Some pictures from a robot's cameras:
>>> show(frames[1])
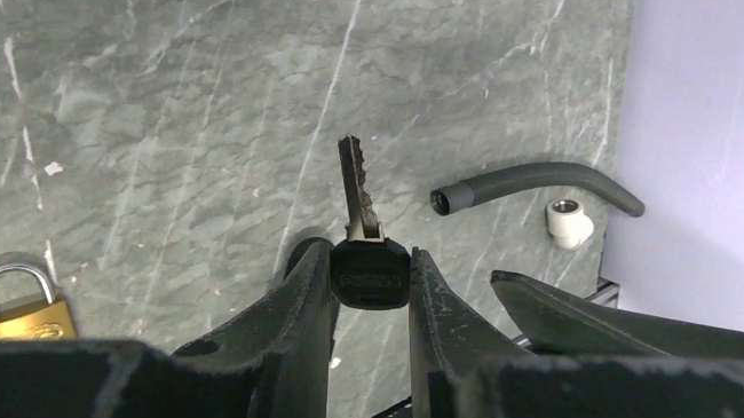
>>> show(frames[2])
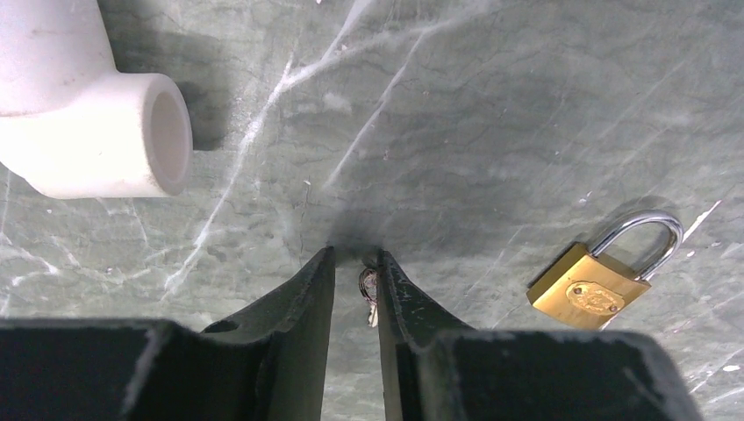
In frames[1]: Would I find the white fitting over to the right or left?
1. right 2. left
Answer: 1
